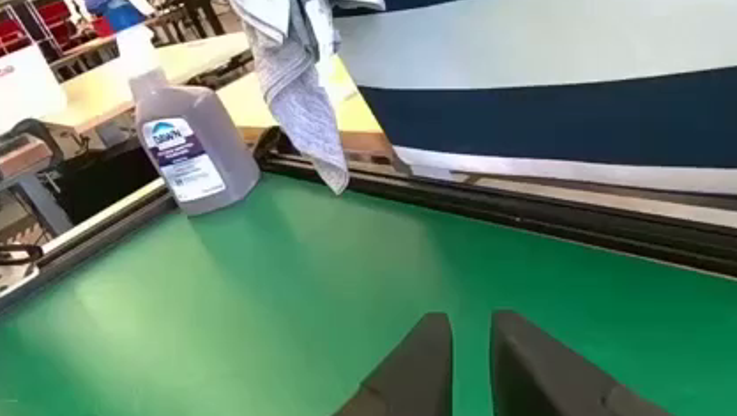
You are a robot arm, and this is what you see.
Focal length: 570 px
- Checking: how far is the spot at 168,85 from my camera right now (cm)? Just the number.
= 68.9
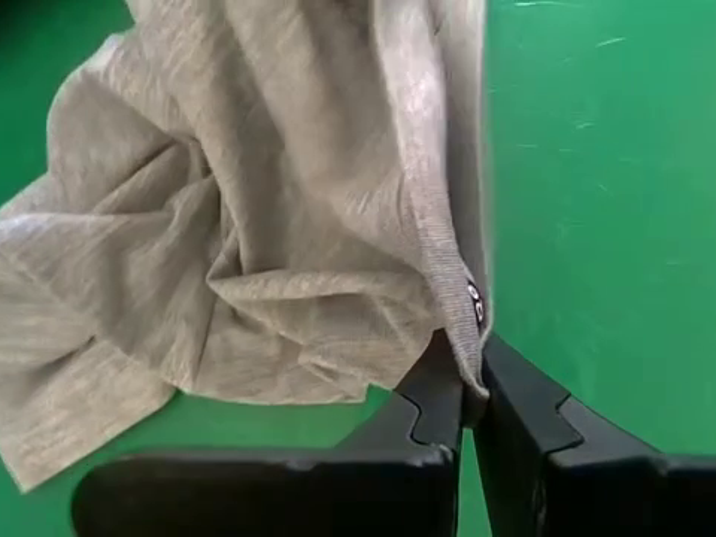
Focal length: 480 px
- Checking: how far is the spot at 54,182 from my camera right now (cm)? Just the number.
= 19.1
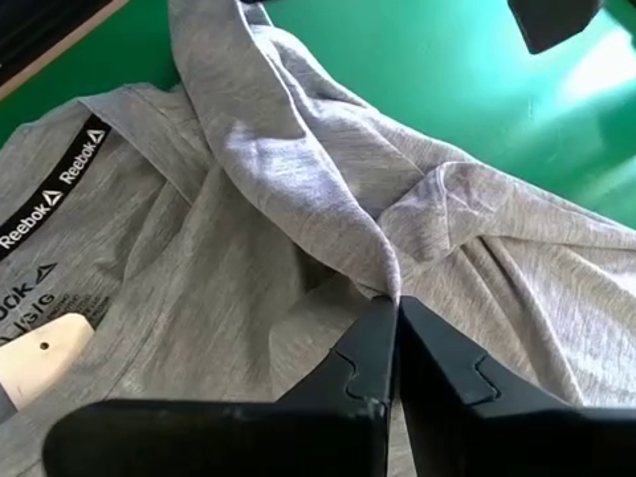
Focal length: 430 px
- Checking: how far is the spot at 300,74 from my camera right now (cm)? Just the number.
= 20.7
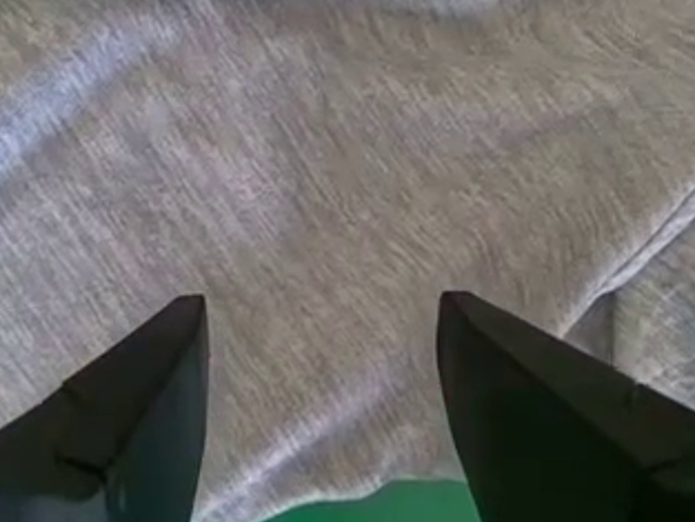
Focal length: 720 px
- Checking: how far is the spot at 471,112 from my camera right now (cm)? Just the number.
= 17.0
